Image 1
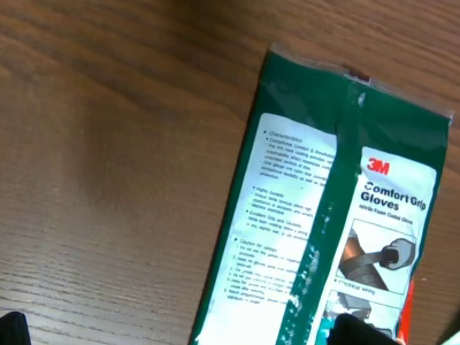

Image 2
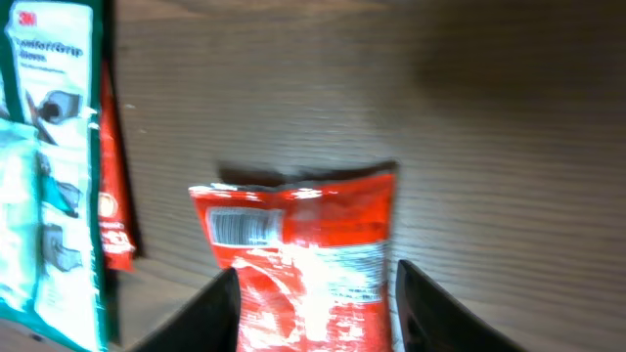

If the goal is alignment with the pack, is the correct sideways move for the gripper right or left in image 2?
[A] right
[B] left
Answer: [B] left
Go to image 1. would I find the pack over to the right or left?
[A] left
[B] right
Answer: [B] right
